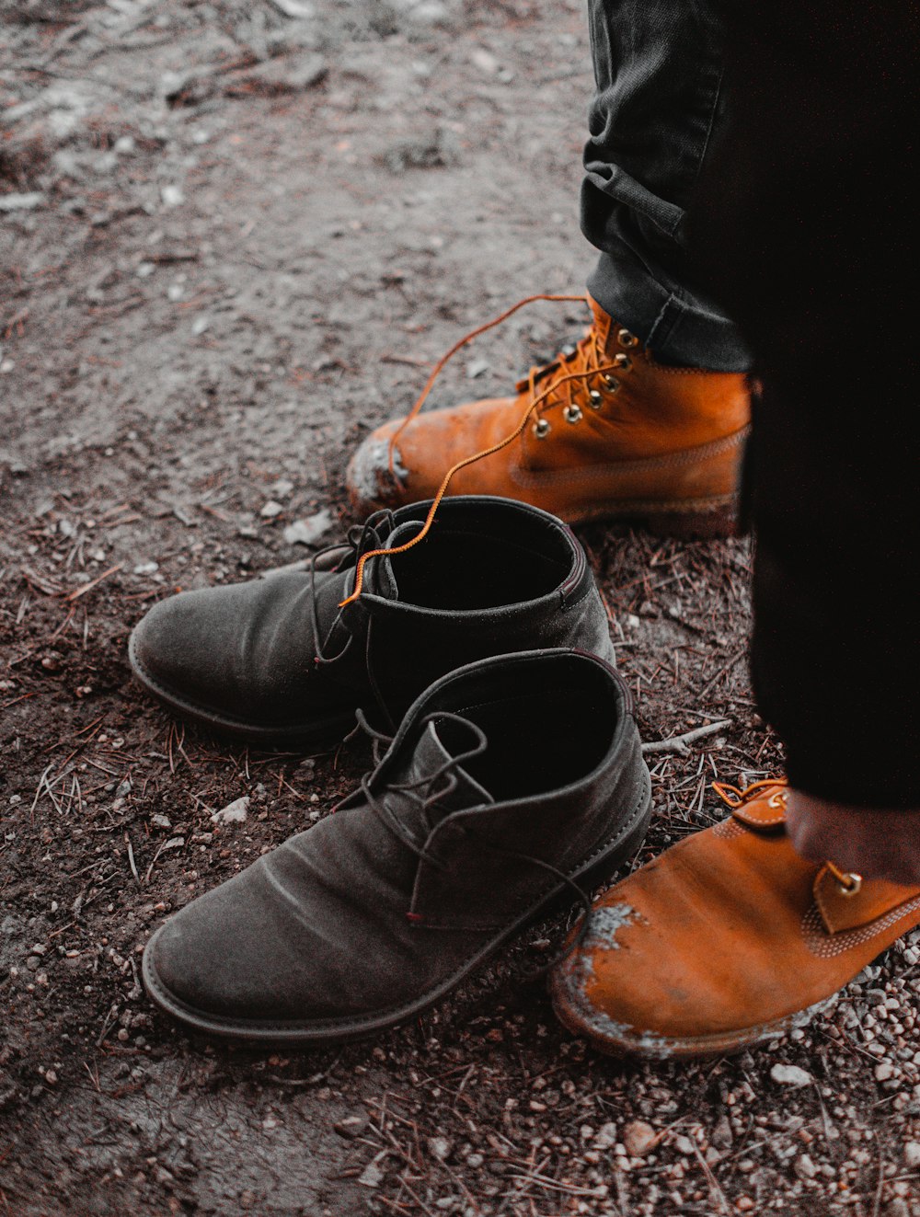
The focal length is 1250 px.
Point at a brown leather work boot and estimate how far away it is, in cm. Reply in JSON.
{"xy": [580, 440], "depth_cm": 88.2}
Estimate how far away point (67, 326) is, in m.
1.152
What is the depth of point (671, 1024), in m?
0.653
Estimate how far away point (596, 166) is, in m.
0.779
